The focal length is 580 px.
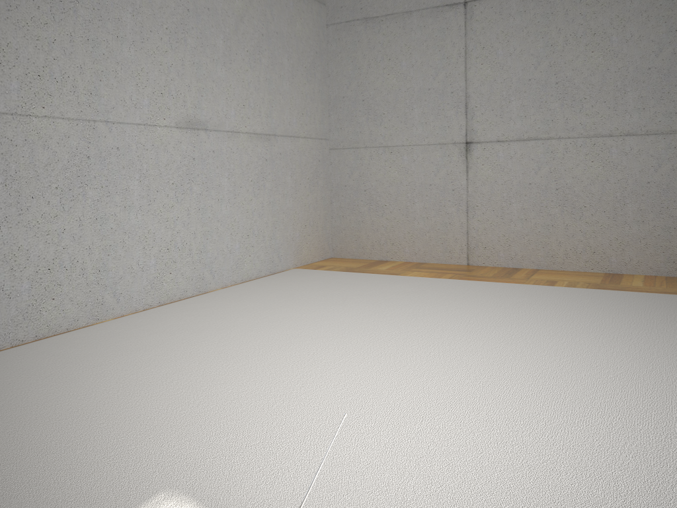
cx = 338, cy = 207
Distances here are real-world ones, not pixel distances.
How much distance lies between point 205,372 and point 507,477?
4.55 feet

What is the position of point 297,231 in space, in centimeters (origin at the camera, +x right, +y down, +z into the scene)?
(-38, 22, 534)

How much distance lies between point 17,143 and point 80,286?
87 cm

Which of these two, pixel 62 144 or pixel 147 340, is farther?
pixel 62 144

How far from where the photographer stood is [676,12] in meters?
4.35

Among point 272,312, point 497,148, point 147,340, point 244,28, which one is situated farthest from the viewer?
point 497,148

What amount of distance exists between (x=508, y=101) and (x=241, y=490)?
415 cm

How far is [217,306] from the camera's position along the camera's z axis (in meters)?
3.80

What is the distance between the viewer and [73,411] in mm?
2142

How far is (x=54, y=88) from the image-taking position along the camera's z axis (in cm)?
319

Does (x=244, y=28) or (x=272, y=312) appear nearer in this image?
(x=272, y=312)

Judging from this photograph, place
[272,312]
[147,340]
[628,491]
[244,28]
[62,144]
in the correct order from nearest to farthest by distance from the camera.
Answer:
[628,491]
[147,340]
[62,144]
[272,312]
[244,28]

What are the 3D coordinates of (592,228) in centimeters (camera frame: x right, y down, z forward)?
(205, 17, 472)

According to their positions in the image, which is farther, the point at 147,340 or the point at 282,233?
the point at 282,233

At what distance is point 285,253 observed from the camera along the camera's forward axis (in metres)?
5.17

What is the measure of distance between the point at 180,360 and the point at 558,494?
176 centimetres

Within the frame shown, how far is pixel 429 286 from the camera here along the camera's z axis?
4.32 m

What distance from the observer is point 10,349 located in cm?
294

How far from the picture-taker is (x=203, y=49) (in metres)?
4.23

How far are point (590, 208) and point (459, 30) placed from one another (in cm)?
189

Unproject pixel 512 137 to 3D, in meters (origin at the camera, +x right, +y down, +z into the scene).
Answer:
(1.48, -0.59, 4.98)

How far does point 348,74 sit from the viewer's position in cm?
569

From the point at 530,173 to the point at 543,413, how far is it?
3.19m
